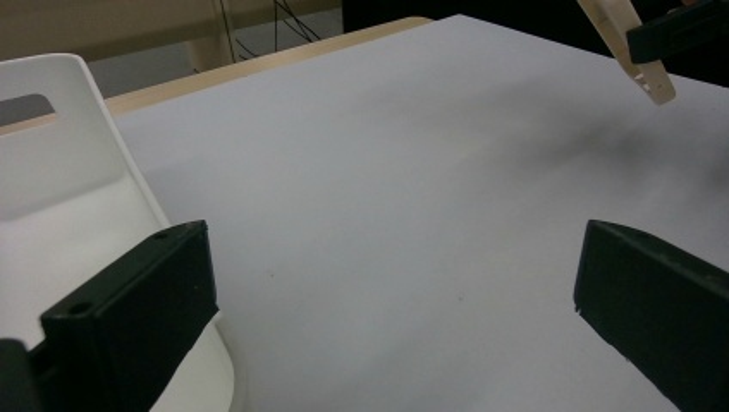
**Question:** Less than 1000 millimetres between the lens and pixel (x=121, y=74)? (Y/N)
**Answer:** N.

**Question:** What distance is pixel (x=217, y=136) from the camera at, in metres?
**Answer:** 0.344 metres.

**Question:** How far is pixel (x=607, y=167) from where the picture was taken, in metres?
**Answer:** 0.319 metres.

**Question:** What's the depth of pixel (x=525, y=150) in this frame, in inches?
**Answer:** 13.2 inches.

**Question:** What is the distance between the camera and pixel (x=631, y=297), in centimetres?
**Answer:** 7.6 centimetres.

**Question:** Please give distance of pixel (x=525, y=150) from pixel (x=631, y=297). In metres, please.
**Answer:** 0.285 metres.

